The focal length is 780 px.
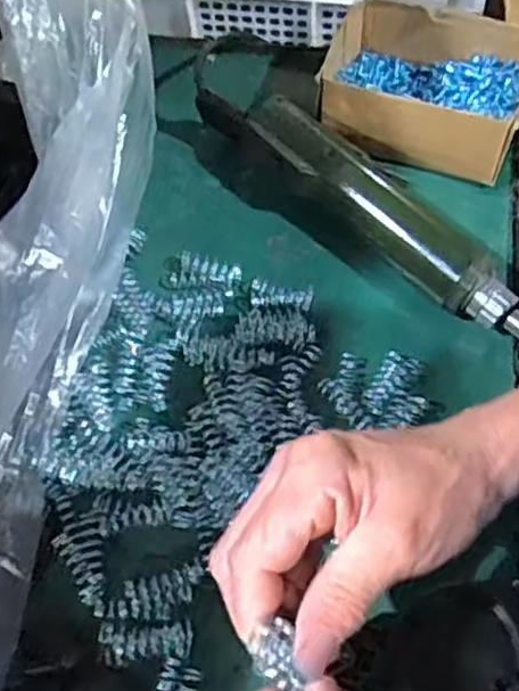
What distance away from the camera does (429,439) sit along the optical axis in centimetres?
29.5

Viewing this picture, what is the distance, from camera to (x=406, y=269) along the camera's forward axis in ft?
1.498

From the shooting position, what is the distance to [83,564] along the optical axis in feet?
1.295

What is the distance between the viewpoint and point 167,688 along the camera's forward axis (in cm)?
36.4

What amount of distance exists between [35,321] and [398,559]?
0.632 ft

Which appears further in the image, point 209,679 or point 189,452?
point 189,452

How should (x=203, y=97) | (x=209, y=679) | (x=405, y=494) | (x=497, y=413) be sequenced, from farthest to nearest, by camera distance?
(x=203, y=97), (x=209, y=679), (x=497, y=413), (x=405, y=494)

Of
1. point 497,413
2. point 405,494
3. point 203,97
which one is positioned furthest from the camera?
point 203,97

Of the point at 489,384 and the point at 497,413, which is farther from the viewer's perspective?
the point at 489,384

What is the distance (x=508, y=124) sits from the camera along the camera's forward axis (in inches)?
18.01

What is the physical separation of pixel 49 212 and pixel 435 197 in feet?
0.817

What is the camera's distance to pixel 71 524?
0.404 meters

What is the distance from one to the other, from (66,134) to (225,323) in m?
0.134

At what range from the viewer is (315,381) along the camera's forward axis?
0.438m

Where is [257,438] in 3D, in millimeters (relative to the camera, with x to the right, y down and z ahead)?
(-1, 50, 416)

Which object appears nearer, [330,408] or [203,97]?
[330,408]

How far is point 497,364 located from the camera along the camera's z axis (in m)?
0.453

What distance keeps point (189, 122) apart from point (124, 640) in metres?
0.333

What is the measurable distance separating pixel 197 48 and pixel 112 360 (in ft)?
0.806

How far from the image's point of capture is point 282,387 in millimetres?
435

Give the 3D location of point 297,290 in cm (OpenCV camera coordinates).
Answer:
(2.3, -3.3, 46.8)

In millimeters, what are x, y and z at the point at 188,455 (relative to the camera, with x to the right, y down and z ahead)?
(-38, 59, 415)

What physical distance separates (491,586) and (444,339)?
14.5 centimetres
